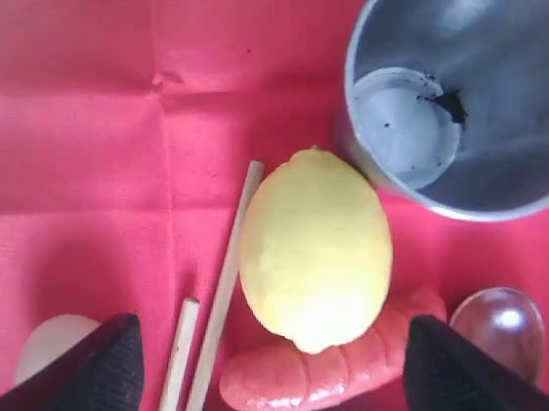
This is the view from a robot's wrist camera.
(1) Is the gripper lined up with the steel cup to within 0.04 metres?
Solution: nope
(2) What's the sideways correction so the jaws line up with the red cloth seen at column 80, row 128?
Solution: 0.080 metres to the left
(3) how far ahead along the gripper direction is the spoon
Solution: 0.075 metres
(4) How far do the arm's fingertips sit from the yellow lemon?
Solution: 0.045 metres
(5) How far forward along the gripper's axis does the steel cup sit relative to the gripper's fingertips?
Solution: 0.102 metres
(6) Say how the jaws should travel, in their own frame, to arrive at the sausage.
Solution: 0.018 metres to the right, 0.046 metres down, 0.048 metres forward
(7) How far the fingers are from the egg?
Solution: 0.107 metres
